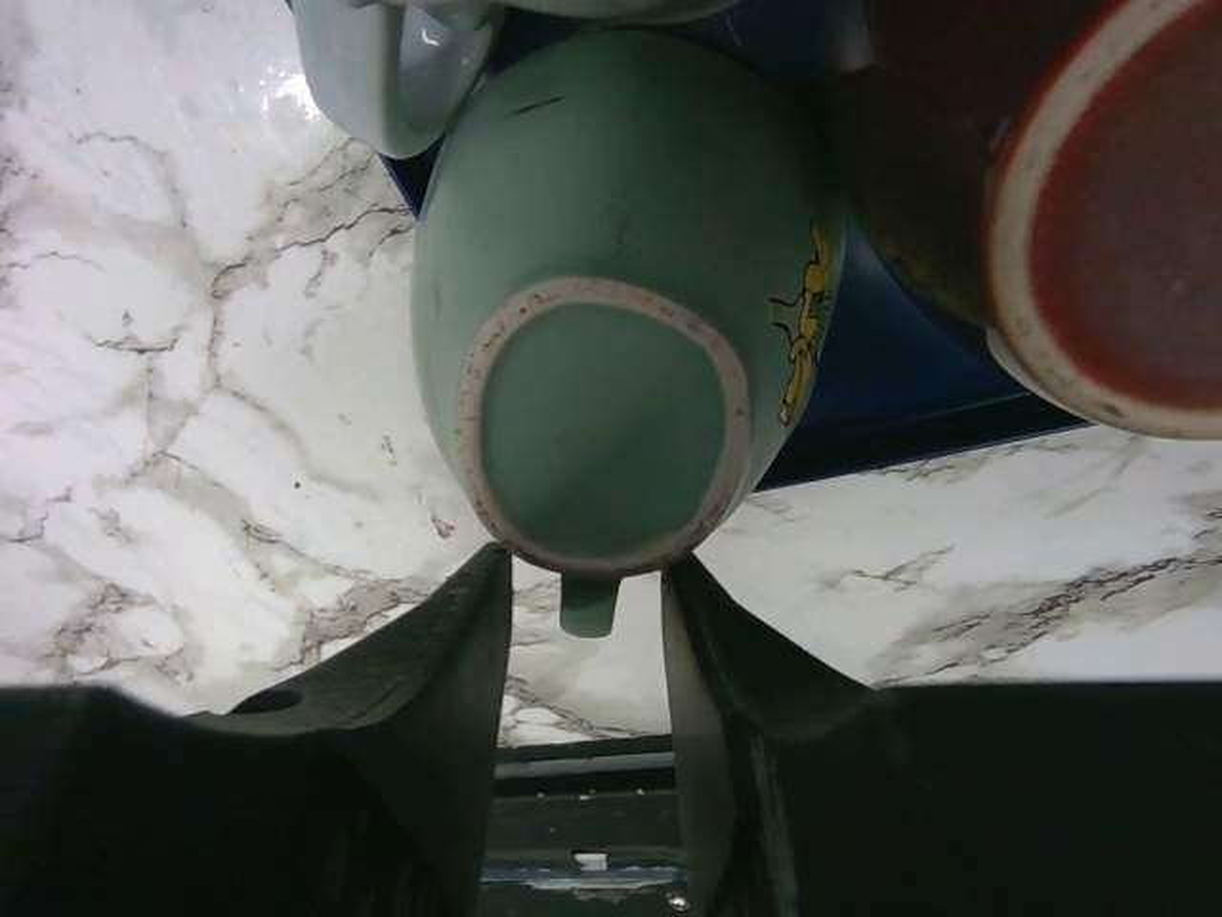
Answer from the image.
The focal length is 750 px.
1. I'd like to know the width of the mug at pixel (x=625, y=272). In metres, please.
0.080
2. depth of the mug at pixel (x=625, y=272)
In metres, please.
0.098
